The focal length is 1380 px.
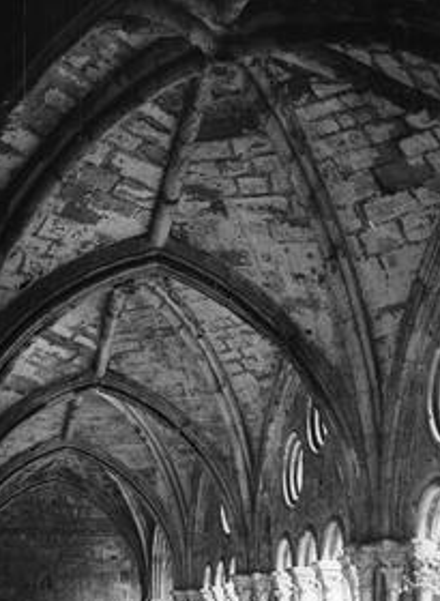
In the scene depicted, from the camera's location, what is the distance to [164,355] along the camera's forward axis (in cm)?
1836

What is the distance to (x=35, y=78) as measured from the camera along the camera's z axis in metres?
6.77

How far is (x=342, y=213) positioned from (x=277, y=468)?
6.81 metres

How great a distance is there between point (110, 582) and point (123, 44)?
22.1 meters

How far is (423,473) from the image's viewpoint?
12457mm

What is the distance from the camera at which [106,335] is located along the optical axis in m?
17.8

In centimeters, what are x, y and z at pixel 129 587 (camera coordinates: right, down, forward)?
(-204, 644, 3073)

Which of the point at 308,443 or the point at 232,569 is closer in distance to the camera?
the point at 308,443

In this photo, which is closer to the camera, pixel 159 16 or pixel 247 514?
pixel 159 16

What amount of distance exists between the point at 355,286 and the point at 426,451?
1.64m

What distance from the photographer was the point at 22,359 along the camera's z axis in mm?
18331

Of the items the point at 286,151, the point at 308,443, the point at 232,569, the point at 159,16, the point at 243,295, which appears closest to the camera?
the point at 159,16

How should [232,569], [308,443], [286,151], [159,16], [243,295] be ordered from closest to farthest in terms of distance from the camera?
[159,16], [286,151], [243,295], [308,443], [232,569]

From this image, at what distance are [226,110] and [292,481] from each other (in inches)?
284

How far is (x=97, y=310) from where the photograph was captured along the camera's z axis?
17185 mm

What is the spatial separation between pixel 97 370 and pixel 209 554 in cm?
541

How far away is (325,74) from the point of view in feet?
33.8

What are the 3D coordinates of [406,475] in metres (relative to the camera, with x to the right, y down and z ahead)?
(1.75, 1.64, 12.77)

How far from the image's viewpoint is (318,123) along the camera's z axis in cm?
1126

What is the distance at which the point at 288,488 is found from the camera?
58.2 feet

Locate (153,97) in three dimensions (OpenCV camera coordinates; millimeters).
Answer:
(-504, -1548, 10789)

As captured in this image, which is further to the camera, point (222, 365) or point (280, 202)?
point (222, 365)

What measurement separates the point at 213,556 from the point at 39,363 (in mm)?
5703
